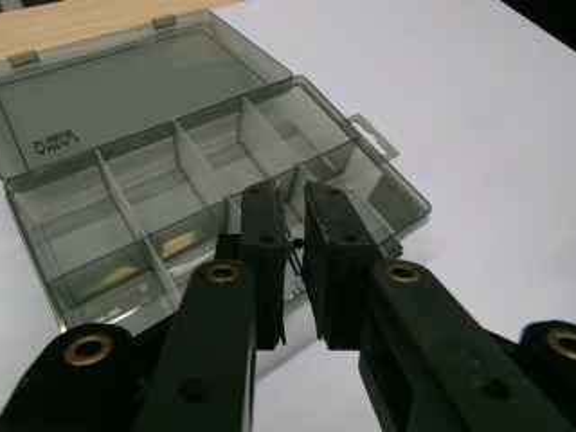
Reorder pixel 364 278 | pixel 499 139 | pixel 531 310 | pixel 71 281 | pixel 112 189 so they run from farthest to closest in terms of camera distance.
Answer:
pixel 499 139 > pixel 531 310 > pixel 112 189 > pixel 71 281 > pixel 364 278

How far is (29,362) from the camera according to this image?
18.6 centimetres

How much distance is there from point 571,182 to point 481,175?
77mm

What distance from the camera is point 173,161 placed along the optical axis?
0.261 meters

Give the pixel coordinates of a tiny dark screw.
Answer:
(296, 243)

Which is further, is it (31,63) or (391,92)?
(391,92)

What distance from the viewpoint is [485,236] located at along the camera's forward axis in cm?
27.6

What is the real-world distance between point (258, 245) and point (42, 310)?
192mm

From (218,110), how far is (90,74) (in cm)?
11.8

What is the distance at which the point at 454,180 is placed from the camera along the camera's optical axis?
29.8 centimetres

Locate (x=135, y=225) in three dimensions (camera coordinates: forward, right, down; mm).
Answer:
(193, -77, 5)

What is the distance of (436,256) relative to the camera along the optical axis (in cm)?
26.0

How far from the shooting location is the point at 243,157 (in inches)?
10.78

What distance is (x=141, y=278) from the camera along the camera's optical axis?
216mm

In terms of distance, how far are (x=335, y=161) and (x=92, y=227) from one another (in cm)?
15.5

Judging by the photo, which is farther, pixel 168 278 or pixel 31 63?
pixel 31 63

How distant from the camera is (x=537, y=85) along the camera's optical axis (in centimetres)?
38.3

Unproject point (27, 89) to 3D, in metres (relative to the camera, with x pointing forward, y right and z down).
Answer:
(0.267, -0.186, -0.091)
